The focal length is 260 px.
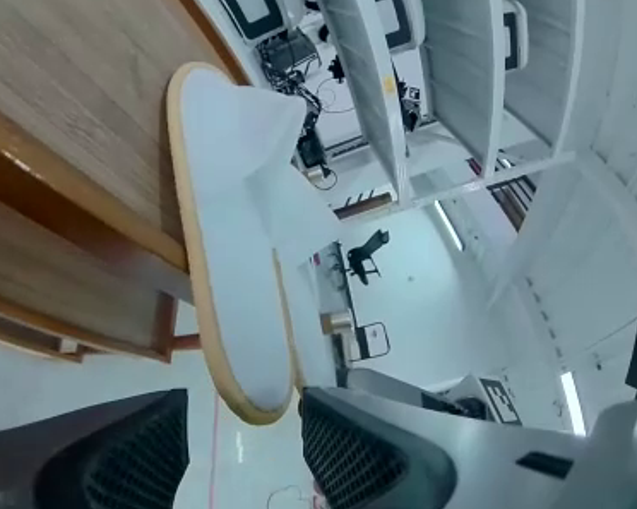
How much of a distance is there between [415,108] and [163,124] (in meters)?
1.247

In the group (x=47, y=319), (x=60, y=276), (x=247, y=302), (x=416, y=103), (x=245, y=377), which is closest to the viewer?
(x=245, y=377)

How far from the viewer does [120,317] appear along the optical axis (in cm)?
25.3

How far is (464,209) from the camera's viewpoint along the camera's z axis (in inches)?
175.35

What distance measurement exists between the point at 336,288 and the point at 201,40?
444.2cm

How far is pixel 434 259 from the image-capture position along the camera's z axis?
473.1 centimetres

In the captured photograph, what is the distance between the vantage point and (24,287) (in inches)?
5.82

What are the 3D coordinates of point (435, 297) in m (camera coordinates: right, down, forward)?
(2.033, 0.710, 4.477)

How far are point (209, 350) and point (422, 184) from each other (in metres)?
5.131

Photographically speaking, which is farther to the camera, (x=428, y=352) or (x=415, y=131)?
(x=428, y=352)

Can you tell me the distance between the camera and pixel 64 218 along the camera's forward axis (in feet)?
0.179

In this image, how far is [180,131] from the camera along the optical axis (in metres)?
0.113

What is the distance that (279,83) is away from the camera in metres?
1.050

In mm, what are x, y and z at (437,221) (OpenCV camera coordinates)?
(2269, -614, 4972)

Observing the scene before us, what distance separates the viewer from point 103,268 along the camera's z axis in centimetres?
25.0

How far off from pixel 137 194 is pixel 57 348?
0.554 meters

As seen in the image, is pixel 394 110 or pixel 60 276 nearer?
pixel 60 276

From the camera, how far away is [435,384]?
396.7 cm

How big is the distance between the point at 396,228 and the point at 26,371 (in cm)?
527.8

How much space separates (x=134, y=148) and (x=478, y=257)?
524.4 centimetres

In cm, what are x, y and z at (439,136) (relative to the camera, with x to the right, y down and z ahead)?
(72.3, -67.6, 146.1)

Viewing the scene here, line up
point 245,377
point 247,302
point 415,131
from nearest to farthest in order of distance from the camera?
point 245,377, point 247,302, point 415,131

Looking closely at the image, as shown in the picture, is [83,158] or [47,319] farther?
[47,319]
